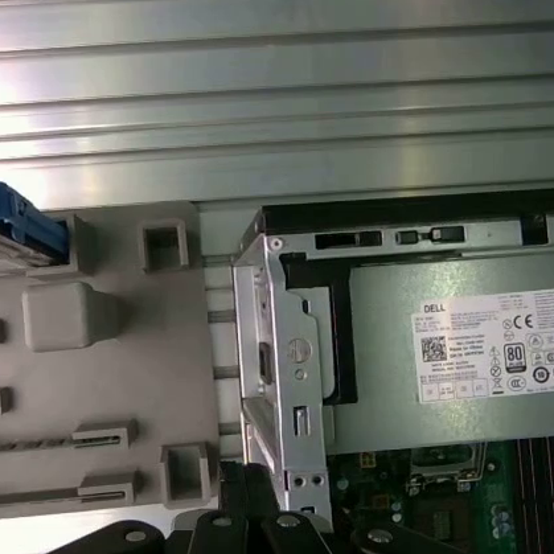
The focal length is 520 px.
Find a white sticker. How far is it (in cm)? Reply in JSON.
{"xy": [526, 343], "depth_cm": 21.6}
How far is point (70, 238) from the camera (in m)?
0.33
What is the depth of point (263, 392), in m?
0.35
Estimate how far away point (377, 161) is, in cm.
38.1
